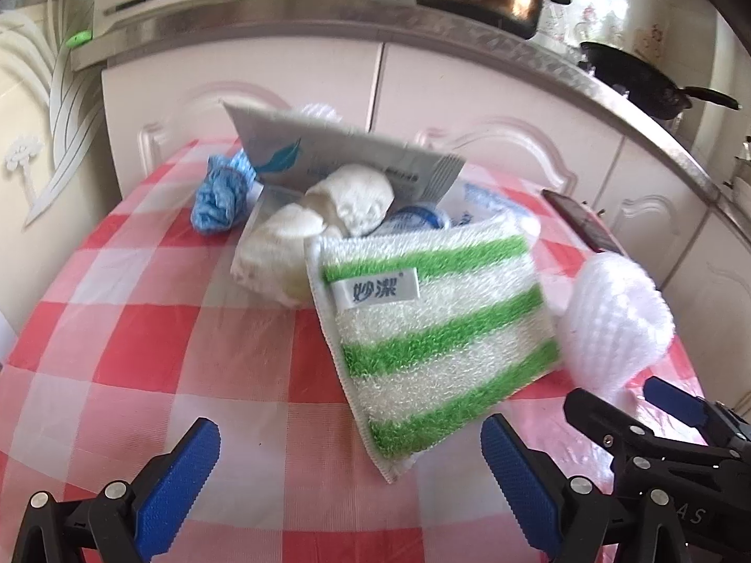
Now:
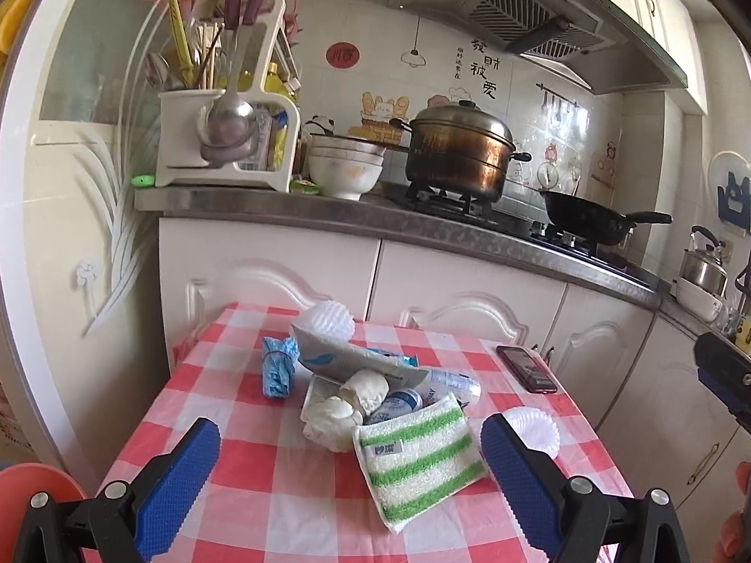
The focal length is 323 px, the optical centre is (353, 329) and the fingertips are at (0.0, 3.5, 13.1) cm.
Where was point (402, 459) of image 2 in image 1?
[418, 317]
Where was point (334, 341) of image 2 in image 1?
[292, 117]
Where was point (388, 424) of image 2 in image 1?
[390, 241]
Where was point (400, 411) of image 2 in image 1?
[414, 229]
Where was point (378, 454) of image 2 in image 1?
[362, 300]
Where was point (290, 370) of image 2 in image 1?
[236, 189]
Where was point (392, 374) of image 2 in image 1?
[399, 169]
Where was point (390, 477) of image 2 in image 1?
[389, 357]
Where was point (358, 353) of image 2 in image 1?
[337, 131]
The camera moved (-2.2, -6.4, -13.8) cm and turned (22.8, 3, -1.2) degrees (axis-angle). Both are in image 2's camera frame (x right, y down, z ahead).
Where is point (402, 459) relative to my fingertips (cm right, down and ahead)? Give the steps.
In image 1: (418, 317)
Lens distortion: small
Without the rotation = (418, 317) rotated by (-22.8, -3, 1.2) degrees = (403, 452)
Disparity in y = 452 - 459 = -7 px, too small to triangulate
Depth by eye ≈ 25.1 cm
Right of the camera ≈ 4.1 cm
Down from the camera ≈ 10.8 cm
Offset = (right, down, depth) - fingertips = (4.1, 10.8, 25.1) - (0.0, 3.5, 13.1) = (4.1, 7.3, 12.0) cm
Between the fingers? no
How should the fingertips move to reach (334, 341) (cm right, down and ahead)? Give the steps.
In image 1: (292, 117)
Lens distortion: too large to triangulate
Depth by eye ≈ 31.5 cm
Right of the camera = (x - centre x) · depth / focal length = (334 - 353) · 31.5 / 323 = -1.9 cm
Down from the camera = (y - centre y) · depth / focal length = (341 - 329) · 31.5 / 323 = 1.2 cm
Offset = (right, down, depth) - fingertips = (-1.9, 1.2, 31.5) - (0.0, 3.5, 13.1) = (-1.9, -2.3, 18.4) cm
Between the fingers? no
